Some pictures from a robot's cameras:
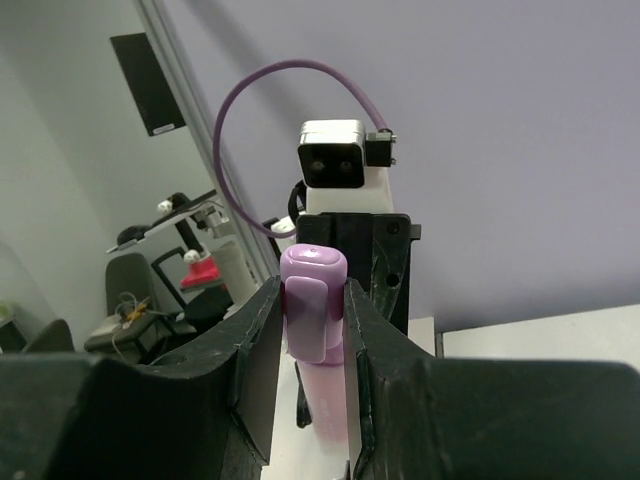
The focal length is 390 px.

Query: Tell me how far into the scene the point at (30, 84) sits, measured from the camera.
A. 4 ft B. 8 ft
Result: B
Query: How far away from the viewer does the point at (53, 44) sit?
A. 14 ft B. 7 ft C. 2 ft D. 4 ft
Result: B
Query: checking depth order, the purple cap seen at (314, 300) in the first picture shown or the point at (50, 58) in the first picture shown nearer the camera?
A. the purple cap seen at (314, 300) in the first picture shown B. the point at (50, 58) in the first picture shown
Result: A
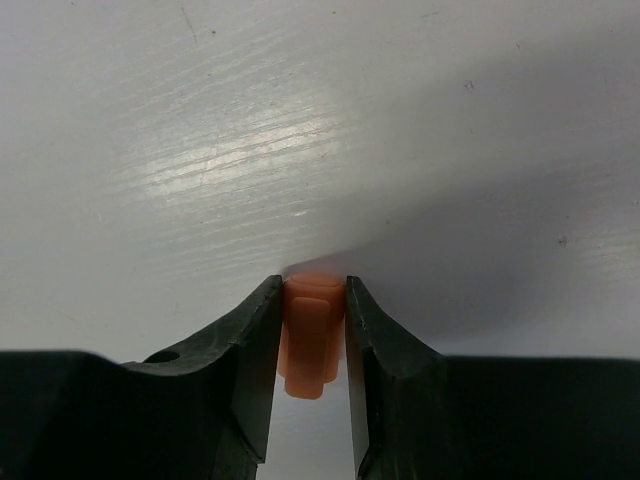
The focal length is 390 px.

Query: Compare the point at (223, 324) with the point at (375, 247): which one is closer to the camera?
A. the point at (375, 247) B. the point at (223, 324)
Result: B
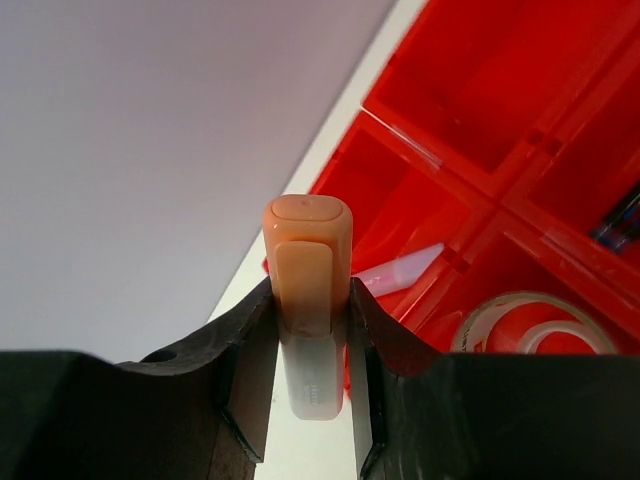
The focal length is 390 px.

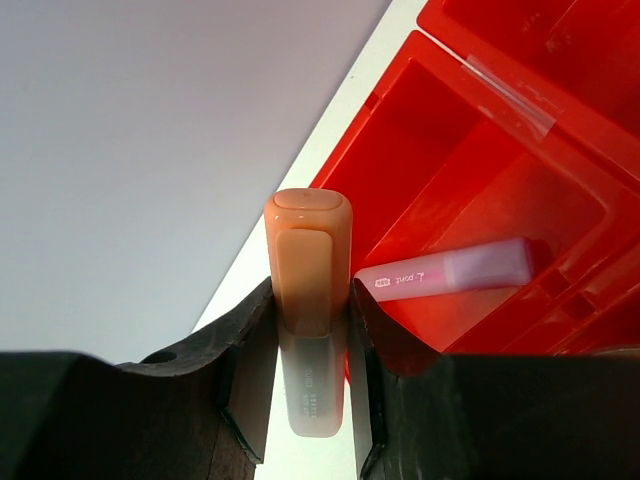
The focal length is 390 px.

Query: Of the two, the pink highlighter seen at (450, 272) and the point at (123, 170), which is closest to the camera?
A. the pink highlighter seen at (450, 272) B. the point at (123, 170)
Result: A
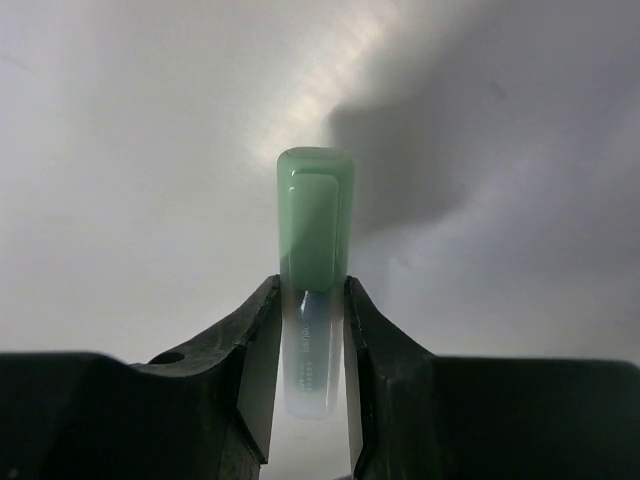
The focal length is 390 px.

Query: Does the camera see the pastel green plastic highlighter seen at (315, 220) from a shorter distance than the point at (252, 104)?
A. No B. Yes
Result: B
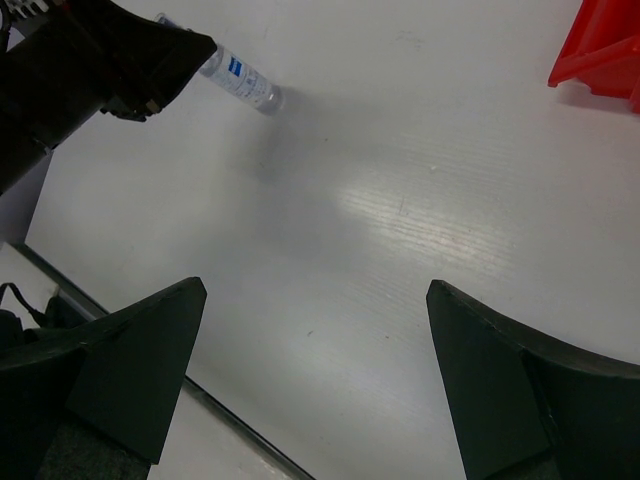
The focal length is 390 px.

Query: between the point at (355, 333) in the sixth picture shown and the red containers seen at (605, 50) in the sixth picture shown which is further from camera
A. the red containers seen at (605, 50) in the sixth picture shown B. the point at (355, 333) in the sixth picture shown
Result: B
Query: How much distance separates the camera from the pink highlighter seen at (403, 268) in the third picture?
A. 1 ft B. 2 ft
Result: A
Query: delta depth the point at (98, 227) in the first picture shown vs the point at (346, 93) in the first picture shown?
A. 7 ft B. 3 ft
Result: A
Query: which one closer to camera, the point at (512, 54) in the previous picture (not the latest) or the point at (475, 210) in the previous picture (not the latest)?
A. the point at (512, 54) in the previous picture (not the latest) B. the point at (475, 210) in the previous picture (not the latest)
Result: A
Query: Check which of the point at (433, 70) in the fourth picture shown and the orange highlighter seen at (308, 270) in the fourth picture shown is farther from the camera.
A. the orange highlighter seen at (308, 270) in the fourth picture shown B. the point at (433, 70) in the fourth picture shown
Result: B
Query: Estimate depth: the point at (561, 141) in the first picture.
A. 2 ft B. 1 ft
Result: A
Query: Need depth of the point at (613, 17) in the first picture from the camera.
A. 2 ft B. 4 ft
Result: A
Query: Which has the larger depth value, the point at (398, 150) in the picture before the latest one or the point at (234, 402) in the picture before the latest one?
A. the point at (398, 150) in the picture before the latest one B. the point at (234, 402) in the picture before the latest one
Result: A
